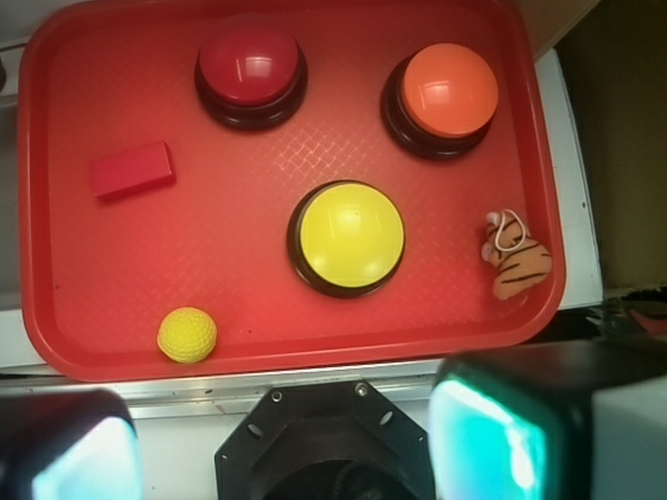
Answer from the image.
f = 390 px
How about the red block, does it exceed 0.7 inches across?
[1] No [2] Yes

2

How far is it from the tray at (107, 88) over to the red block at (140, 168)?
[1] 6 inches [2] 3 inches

2

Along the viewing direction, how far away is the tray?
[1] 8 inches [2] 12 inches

2

